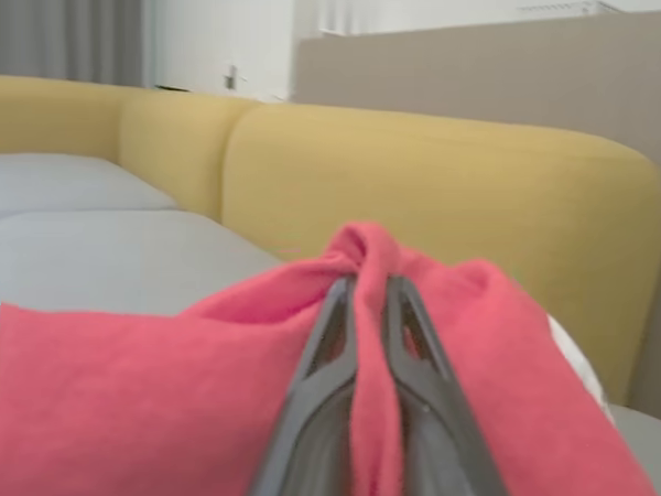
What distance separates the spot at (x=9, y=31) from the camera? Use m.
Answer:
Around 2.93 m.
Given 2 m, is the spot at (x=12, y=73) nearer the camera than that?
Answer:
no
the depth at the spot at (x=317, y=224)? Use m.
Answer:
Roughly 1.14 m from the viewpoint.
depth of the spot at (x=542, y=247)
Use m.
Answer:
Maybe 0.69 m.
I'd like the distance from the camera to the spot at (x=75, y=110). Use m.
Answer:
Roughly 2.40 m.
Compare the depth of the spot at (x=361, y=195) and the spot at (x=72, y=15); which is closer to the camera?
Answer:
Should be the spot at (x=361, y=195).
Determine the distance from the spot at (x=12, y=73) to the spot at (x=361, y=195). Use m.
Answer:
Roughly 2.76 m in a straight line.
